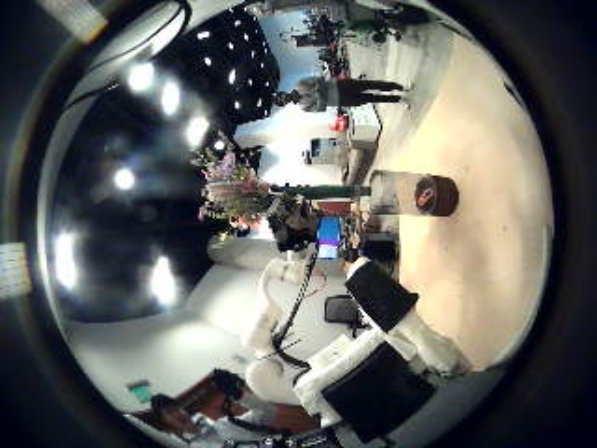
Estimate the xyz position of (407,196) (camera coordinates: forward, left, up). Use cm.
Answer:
(28.2, -27.6, 5.8)

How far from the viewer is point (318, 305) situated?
81.57 inches

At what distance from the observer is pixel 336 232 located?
1957mm

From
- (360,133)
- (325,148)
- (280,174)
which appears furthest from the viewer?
(280,174)

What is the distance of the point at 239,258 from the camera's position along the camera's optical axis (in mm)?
2736

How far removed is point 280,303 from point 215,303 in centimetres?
117.1

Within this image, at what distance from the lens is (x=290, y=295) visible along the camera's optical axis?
219.3cm

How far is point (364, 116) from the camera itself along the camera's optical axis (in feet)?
6.990

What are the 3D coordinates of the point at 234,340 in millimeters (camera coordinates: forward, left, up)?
(1420, 816, -1619)

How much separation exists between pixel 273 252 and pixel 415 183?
2541mm

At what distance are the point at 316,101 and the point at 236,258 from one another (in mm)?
3029

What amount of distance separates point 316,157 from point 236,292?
4.421m

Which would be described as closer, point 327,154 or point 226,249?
point 226,249

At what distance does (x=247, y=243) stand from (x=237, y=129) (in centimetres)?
337.0

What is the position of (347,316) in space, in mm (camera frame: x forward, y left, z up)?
(1694, -763, -1375)

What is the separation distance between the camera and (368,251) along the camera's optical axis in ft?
6.886

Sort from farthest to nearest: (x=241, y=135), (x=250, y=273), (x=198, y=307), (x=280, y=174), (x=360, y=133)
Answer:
(x=280, y=174), (x=241, y=135), (x=250, y=273), (x=360, y=133), (x=198, y=307)

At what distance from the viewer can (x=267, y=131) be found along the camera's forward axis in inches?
130.79

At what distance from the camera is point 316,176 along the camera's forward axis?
15.140 ft

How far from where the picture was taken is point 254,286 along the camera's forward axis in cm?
241.1

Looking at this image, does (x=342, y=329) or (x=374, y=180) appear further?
(x=342, y=329)

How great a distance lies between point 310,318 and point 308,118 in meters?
4.313

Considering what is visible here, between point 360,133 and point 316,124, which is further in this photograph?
point 316,124
